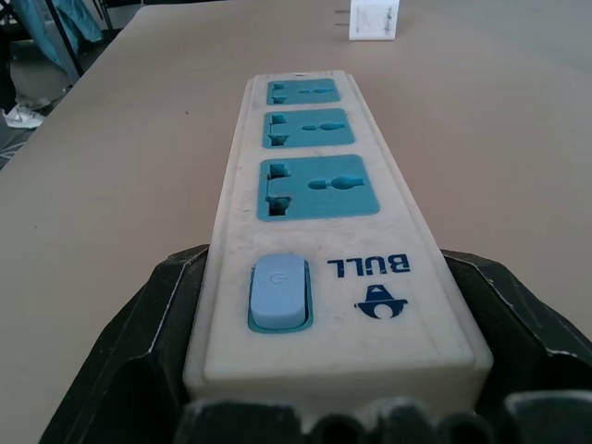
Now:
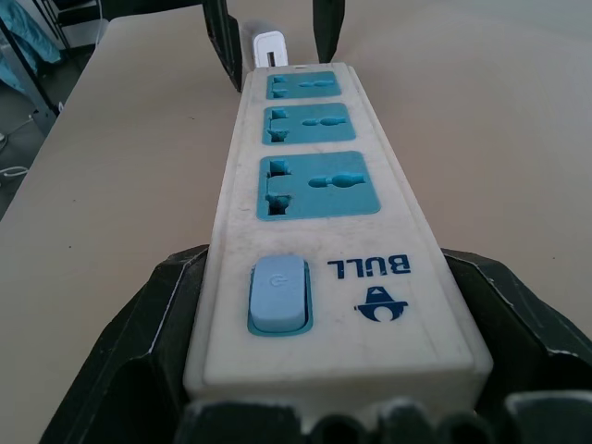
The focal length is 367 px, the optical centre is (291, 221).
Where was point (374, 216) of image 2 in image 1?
moved
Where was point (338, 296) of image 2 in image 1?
moved
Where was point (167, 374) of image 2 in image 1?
on the gripper
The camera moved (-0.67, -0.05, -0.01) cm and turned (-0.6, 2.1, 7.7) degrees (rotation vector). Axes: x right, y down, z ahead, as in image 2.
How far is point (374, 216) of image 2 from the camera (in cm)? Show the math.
Match in image 1: it moved, so can't triangulate
Depth ≈ 9.1 cm
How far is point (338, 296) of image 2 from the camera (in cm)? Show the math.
Match in image 1: it moved, so can't triangulate
Depth ≈ 7.3 cm
